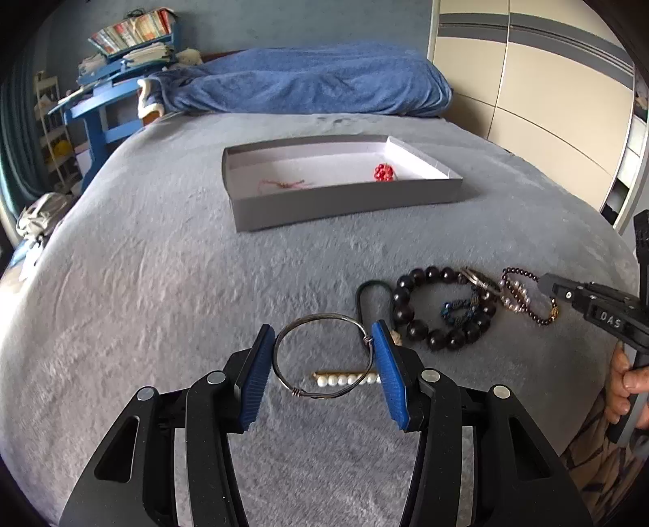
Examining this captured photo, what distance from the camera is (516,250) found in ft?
0.776

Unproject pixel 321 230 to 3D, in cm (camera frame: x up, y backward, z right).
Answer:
(3.6, -23.5, -0.3)

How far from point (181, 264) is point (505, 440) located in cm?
23.5

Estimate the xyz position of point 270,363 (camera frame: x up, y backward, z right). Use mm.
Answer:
(-42, -102, -24)

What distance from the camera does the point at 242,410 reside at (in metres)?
0.064

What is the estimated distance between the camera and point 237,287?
7.01 inches

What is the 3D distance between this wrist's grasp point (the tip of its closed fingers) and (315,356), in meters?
0.022

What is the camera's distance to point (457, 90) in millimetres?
1308

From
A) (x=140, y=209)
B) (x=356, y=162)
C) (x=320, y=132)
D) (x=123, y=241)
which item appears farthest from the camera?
(x=320, y=132)

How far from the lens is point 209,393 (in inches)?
2.51

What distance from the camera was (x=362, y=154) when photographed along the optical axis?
0.402 m

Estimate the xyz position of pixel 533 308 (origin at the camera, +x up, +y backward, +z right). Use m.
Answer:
(-0.038, -0.171, 0.196)

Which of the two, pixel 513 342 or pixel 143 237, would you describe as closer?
pixel 513 342

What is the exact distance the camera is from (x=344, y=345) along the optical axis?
5.90 inches

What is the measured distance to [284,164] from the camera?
0.355 meters

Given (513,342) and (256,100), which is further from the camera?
(256,100)

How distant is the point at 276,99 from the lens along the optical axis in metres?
0.813

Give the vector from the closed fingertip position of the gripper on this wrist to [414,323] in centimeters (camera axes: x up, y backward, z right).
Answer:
(-0.1, -2.1, 5.8)

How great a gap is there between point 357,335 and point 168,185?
338 mm

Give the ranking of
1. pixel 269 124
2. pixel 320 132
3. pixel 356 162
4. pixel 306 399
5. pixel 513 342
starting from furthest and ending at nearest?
1. pixel 269 124
2. pixel 320 132
3. pixel 356 162
4. pixel 513 342
5. pixel 306 399

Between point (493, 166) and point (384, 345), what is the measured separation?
64.6 cm

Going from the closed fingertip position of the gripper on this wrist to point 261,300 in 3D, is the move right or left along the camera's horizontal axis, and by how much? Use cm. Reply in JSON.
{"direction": "left", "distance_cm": 4.4}

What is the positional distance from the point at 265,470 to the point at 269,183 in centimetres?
30.2

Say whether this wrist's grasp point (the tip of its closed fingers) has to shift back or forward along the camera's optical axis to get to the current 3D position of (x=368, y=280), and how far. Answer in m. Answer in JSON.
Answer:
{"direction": "forward", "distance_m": 0.060}

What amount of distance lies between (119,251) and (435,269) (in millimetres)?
306

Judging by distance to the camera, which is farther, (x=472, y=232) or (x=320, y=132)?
(x=320, y=132)

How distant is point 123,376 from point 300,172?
320 millimetres
